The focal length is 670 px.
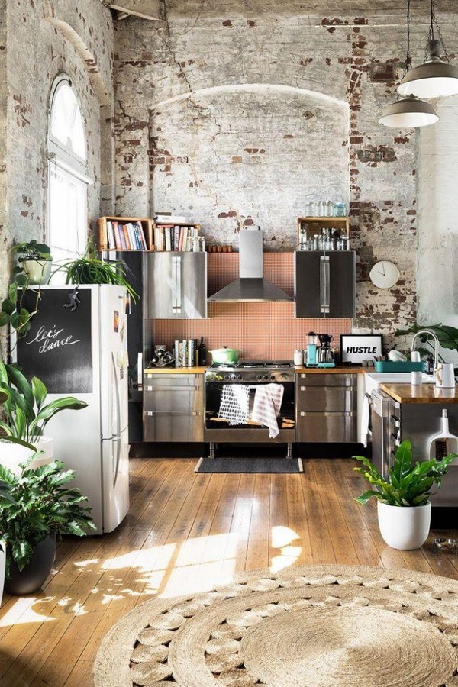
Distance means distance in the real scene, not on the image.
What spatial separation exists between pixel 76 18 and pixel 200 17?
2045 millimetres

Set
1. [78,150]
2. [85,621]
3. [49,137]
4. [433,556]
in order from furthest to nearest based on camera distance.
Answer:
[78,150] → [49,137] → [433,556] → [85,621]

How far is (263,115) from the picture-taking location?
7992mm

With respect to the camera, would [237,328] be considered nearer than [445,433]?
No

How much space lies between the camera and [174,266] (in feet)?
24.8

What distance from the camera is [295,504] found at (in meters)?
5.59

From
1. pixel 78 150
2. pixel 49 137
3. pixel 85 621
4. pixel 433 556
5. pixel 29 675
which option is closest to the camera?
pixel 29 675

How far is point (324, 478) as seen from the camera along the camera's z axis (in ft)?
21.4

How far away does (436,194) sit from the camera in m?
7.75

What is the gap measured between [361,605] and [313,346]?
4199 mm

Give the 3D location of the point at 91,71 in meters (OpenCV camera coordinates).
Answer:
(-1.47, -2.90, 7.14)

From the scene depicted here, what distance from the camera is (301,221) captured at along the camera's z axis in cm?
778

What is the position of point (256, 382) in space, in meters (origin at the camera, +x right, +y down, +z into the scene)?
(0.30, 0.43, 7.34)

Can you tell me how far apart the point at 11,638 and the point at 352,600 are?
176 cm

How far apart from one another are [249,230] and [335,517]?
3726mm

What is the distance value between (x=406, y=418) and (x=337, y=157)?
13.7 feet

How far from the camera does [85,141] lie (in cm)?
711

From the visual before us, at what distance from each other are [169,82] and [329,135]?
1.99m

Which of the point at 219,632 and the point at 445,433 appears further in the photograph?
the point at 445,433

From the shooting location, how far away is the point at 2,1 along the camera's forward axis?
461cm

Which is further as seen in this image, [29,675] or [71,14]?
[71,14]

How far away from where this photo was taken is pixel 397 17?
25.3 feet

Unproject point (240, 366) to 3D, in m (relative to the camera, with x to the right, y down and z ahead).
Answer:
(0.13, 0.25, 7.57)
